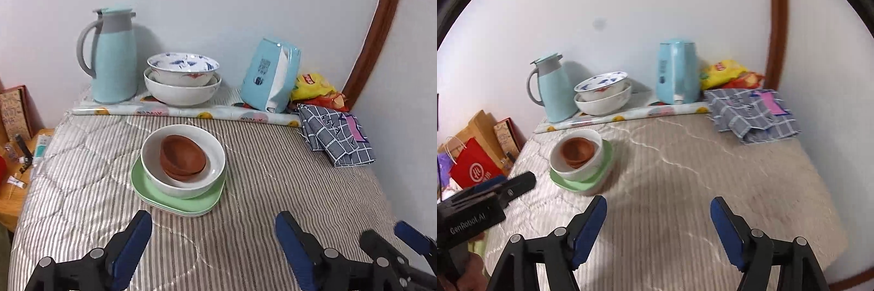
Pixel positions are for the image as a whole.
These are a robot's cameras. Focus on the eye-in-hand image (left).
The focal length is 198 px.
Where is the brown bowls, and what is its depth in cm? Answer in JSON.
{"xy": [184, 160], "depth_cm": 29.6}
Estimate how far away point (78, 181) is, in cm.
28.9
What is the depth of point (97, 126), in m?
0.382
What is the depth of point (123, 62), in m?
0.390
